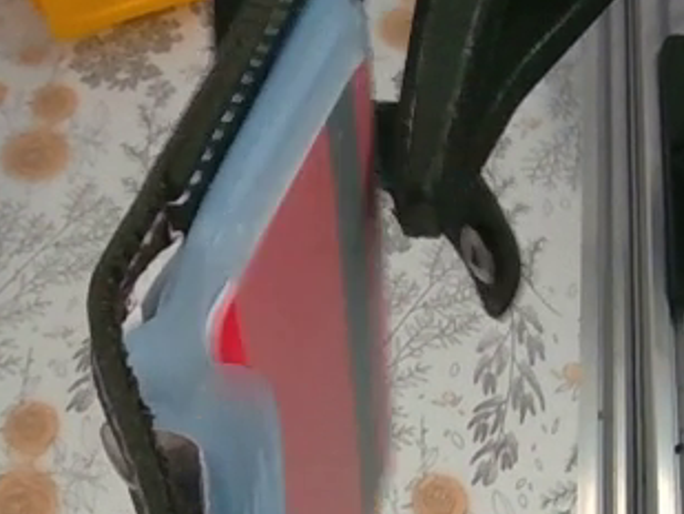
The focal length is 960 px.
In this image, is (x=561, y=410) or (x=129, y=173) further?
(x=129, y=173)

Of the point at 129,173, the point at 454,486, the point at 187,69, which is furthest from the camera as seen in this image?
the point at 187,69

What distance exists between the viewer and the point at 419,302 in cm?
52.4

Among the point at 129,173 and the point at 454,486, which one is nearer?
the point at 454,486

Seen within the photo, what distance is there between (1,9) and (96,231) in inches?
7.44

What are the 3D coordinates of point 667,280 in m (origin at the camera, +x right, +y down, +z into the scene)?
(0.175, 0.014, 0.550)

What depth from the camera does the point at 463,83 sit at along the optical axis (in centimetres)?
13.4

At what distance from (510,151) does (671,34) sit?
6.06 inches

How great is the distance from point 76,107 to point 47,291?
0.13 metres

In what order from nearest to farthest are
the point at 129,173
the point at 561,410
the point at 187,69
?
the point at 561,410, the point at 129,173, the point at 187,69

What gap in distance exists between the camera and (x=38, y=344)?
48.3 centimetres

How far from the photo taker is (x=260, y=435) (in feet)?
0.26

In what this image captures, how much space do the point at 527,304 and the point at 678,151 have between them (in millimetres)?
137

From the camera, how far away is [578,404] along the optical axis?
0.50m

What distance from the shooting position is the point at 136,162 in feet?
1.82

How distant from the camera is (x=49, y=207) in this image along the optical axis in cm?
53.2

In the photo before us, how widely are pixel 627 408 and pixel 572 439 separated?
36mm

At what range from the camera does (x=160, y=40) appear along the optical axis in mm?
611

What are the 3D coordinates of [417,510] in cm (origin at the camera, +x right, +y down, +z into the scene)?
(3.5, 12.1, 45.8)

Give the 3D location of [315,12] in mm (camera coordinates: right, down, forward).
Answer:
(-3, -27, 109)

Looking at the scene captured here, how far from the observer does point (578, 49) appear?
0.64 metres

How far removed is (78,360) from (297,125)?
405 mm
